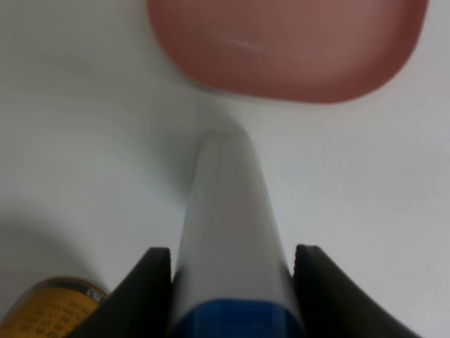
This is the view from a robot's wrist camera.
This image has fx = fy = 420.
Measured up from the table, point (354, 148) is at 0.0 inches.
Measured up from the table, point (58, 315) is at 1.6 inches.
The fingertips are 4.6 inches off the table.
